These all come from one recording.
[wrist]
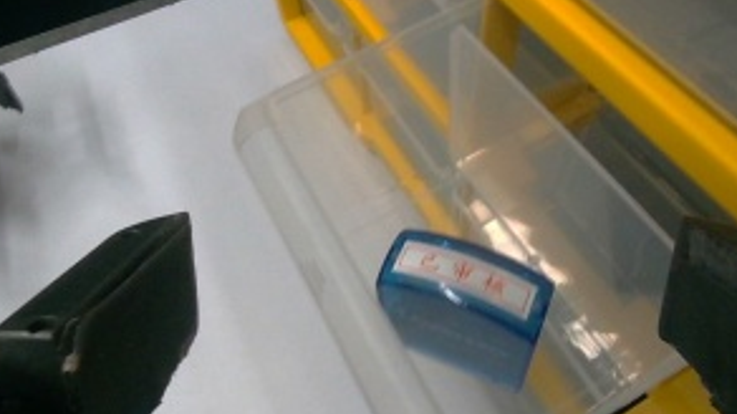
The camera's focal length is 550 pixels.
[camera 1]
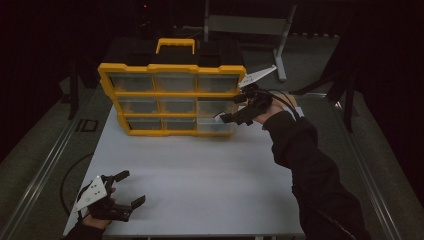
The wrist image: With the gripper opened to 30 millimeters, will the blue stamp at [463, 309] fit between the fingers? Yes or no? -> No.
